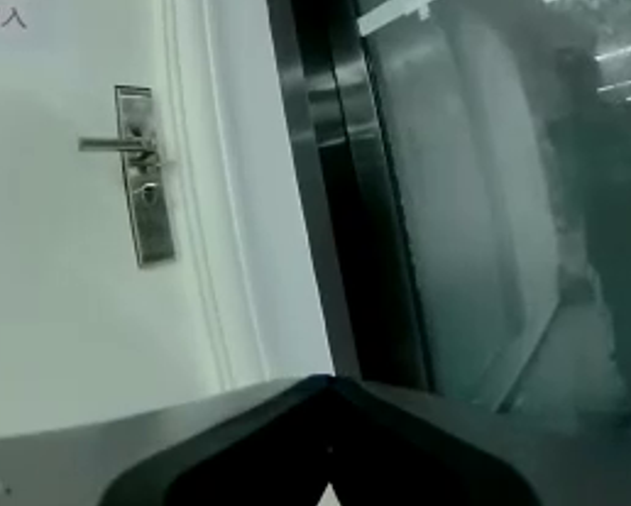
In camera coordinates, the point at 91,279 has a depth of 57.4 cm.
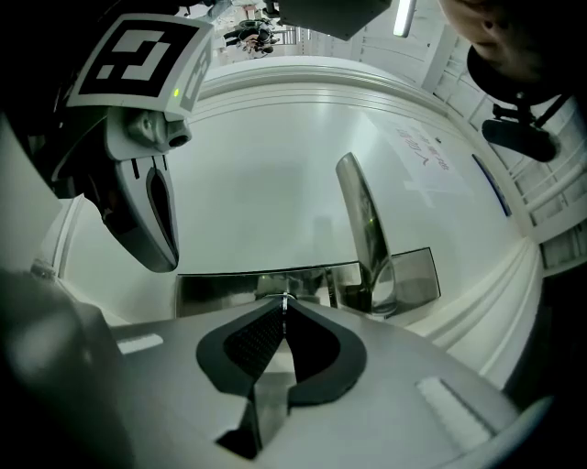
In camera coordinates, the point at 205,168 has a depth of 21.3 cm.
